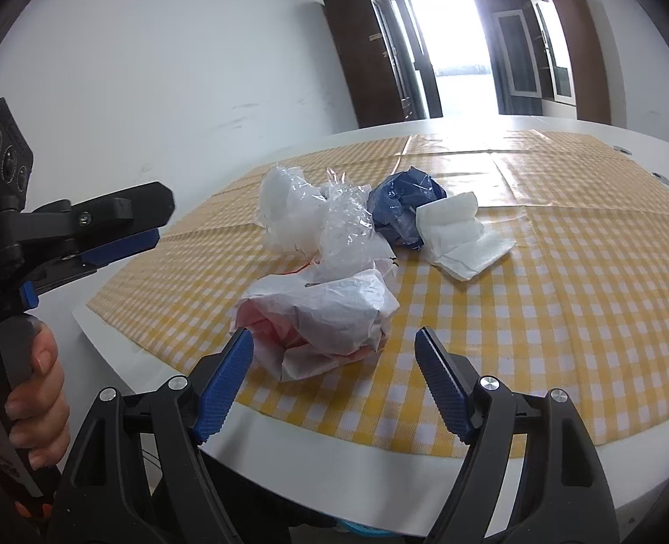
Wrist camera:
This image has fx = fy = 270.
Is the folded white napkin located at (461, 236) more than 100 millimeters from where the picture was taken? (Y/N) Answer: Y.
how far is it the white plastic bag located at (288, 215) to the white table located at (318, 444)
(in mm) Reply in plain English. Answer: Just about 200 millimeters.
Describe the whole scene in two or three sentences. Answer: A gripper with dark arms and blue pads reaches toward a table covered with a checked cloth. Several crumpled bags and a white tissue lie in a loose group on the cloth. Behind the table are a pale wall and a bright opening to the outside, and a hand is visible at the left edge.
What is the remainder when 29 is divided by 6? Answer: The remainder is 5
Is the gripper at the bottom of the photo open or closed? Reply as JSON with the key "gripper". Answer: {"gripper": "open"}
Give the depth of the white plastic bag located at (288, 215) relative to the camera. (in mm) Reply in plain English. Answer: It's roughly 252 millimeters from the lens.
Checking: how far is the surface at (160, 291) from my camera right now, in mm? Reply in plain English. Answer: Around 342 millimeters.
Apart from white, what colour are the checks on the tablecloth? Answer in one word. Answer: Yellow
